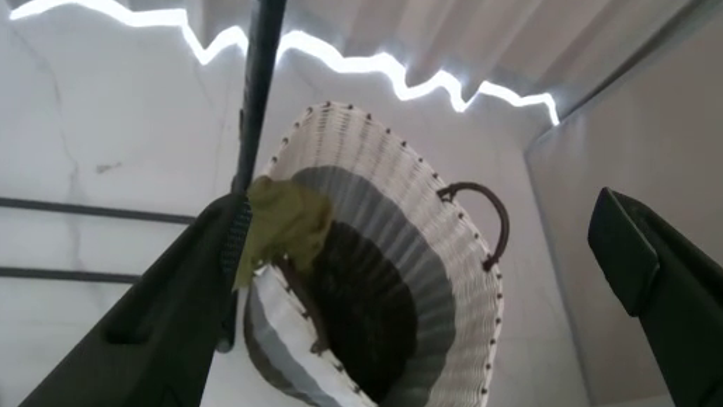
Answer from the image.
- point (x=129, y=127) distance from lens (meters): 1.080
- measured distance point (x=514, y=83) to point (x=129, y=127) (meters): 1.118
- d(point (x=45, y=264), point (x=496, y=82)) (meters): 1.289
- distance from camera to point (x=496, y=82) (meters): 1.437
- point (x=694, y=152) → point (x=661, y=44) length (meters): 0.358
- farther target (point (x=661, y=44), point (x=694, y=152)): point (x=661, y=44)
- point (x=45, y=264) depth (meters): 0.903
